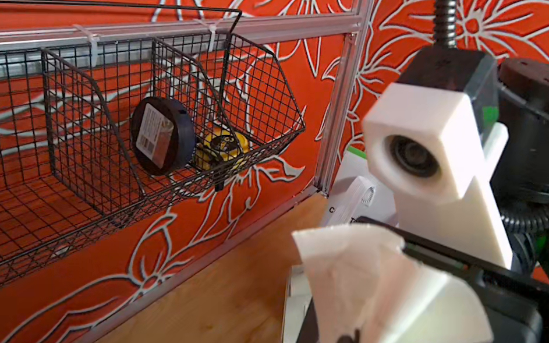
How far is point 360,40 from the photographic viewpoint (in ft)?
2.741

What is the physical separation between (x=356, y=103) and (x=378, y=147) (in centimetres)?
80.5

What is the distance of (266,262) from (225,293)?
96mm

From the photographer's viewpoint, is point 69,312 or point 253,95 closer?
point 69,312

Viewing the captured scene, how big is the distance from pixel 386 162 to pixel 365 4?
753mm

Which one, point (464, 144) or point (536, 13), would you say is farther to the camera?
point (536, 13)

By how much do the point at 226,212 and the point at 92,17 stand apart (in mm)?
424

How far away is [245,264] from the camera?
2.475 ft

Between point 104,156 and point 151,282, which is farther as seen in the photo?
point 151,282

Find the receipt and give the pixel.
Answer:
(356, 278)

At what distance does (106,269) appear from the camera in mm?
630

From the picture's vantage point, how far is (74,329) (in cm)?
63.2

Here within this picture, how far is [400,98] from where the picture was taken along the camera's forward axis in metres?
0.119

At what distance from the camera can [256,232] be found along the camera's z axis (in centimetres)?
84.3

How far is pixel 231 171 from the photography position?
19.17 inches

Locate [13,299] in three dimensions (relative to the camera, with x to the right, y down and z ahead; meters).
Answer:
(-0.289, 0.133, 0.543)

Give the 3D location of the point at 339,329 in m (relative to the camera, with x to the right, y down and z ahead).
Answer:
(0.017, 0.035, 0.096)

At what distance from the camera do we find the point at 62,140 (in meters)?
0.486
